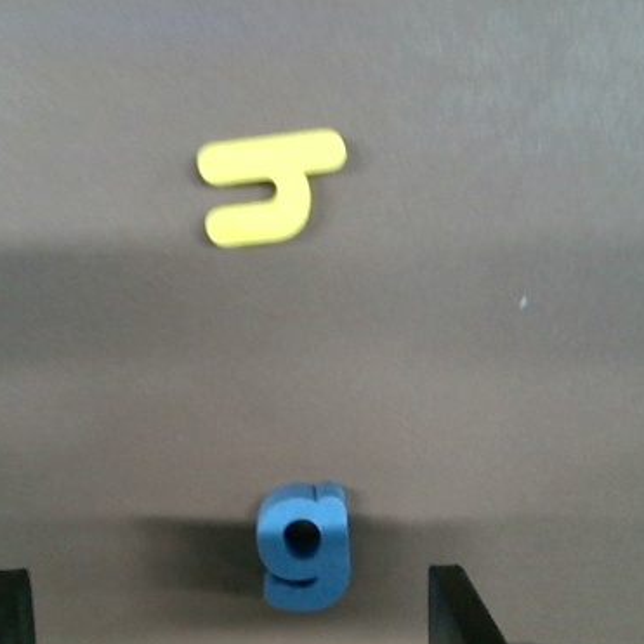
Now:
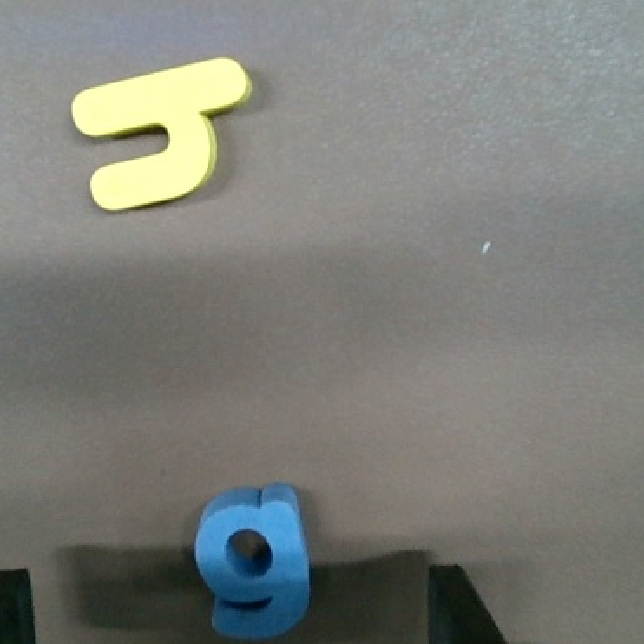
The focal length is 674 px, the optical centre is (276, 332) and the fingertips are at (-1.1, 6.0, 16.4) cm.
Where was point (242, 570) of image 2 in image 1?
[294, 552]
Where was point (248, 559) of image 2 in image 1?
[300, 542]
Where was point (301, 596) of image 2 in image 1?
[342, 577]
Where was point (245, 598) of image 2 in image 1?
[295, 576]
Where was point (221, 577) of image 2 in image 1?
[276, 558]
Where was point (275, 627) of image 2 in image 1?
[318, 601]
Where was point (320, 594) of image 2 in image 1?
[358, 572]
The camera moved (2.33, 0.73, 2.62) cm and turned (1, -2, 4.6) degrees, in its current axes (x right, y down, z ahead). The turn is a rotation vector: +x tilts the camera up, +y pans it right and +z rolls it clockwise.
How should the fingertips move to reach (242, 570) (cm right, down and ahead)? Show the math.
Same point in image 1: (294, 552)
Lens distortion: small
Without the rotation = (294, 552) rotated by (-1, 2, -4.6) degrees = (336, 562)
Shift in x = 336 - 242 = 94 px
Pixels from centre = 336 - 276 = 60 px
Depth = (focal length × move right - pixels from centre × move ahead) / shift = (674 × 2.33 - 60 × 2.62) / 94 = (1570.42 - 157.2) / 94 = 1413.22 / 94 = 15.0 cm
Right of the camera = (x - centre x) × depth / focal length = (242 - 276) × 15.0 / 674 = -0.8 cm
Down from the camera = (y - centre y) × depth / focal length = (570 - 332) × 15.0 / 674 = 5.3 cm
Offset = (right, down, depth) - fingertips = (-0.8, 5.3, 15.0) - (-1.1, 6.0, 16.4) = (0.3, -0.7, -1.4) cm
Between the fingers? yes
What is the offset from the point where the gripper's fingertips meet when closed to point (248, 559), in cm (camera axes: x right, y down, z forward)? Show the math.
Same point in image 1: (300, 542)
Lens distortion: small
Without the rotation = (300, 542) rotated by (-1, 2, -4.6) degrees = (341, 552)
Shift in x = 341 - 248 = 93 px
Pixels from centre = 341 - 276 = 65 px
Depth = (focal length × move right - pixels from centre × move ahead) / shift = (674 × 2.33 - 65 × 2.62) / 93 = (1570.42 - 170.3) / 93 = 1400.12 / 93 = 15.1 cm
Right of the camera = (x - centre x) × depth / focal length = (248 - 276) × 15.1 / 674 = -0.6 cm
Down from the camera = (y - centre y) × depth / focal length = (559 - 332) × 15.1 / 674 = 5.1 cm
Offset = (right, down, depth) - fingertips = (-0.6, 5.1, 15.1) - (-1.1, 6.0, 16.4) = (0.5, -0.9, -1.3) cm
Between the fingers? maybe
